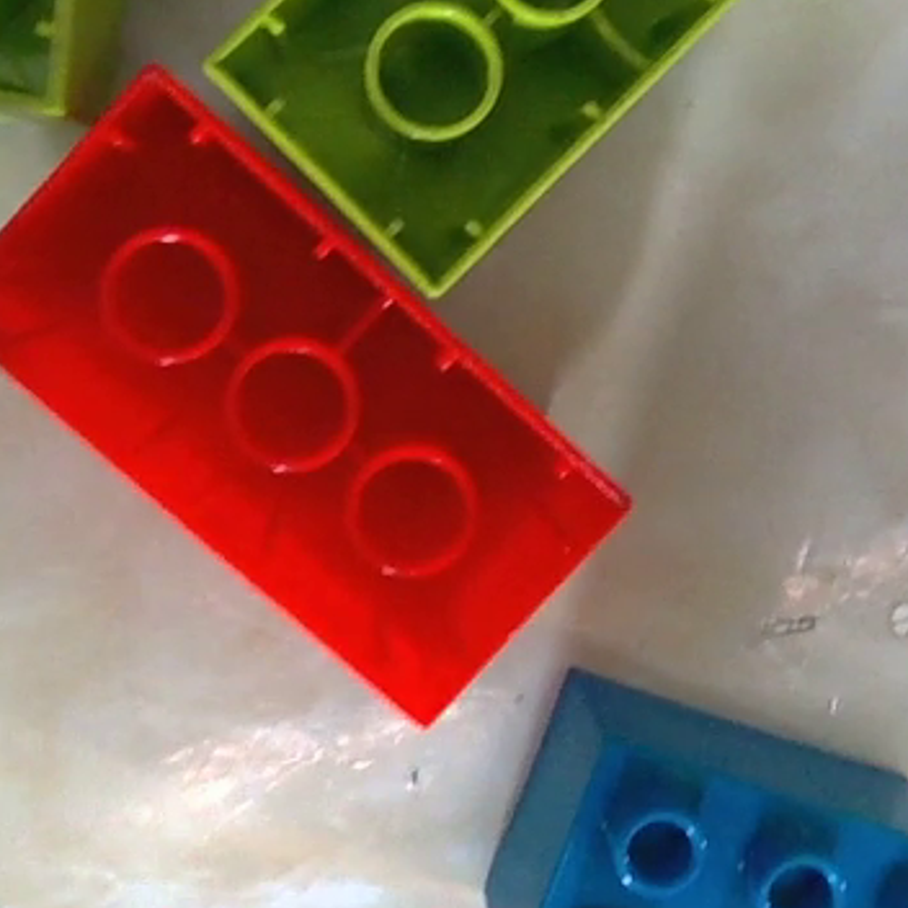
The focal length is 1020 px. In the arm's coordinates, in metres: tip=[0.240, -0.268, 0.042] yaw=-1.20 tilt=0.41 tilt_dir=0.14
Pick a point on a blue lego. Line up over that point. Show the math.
Blue lego: at (715, 857)
Going straight down, the gripper lands at: (413, 649)
Error right in the picture ~ 0.033 m
Error up in the picture ~ -0.026 m
Picture right, in the arm's axes = (cos(yaw), sin(yaw)) = (cos(-1.20), sin(-1.20)) = (0.362, -0.932)
Picture up, in the arm's axes = (-sin(yaw), cos(yaw)) = (0.932, 0.362)
Move = error right * picture right + error up * picture up = 0.033 * (0.362, -0.932) + (-0.026) * (0.932, 0.362) = (-0.012, -0.040) m
Goal = tip + move = (0.240, -0.268) + (-0.012, -0.040) = (0.228, -0.308) m
Length of the move = sqrt((-0.012)**2 + (-0.040)**2) = 0.042 m
Lined up to begin with (within 0.02 m)? 0.042 >= 0.02, so no
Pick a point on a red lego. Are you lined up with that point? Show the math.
Red lego: at (282, 393)
Going straight down, the gripper lands at: (413, 649)
Error right in the picture ~ -0.014 m
Error up in the picture ~ 0.026 m
Picture right, in the arm's axes = (cos(yaw), sin(yaw)) = (cos(-1.20), sin(-1.20)) = (0.362, -0.932)
Picture up, in the arm's axes = (-sin(yaw), cos(yaw)) = (0.932, 0.362)
Move = error right * picture right + error up * picture up = -0.014 * (0.362, -0.932) + 0.026 * (0.932, 0.362) = (0.019, 0.022) m
Goal = tip + move = (0.240, -0.268) + (0.019, 0.022) = (0.259, -0.246) m
Length of the move = sqrt(0.019**2 + 0.022**2) = 0.029 m
Lined up (within 0.02 m)? 0.029 >= 0.02, so no
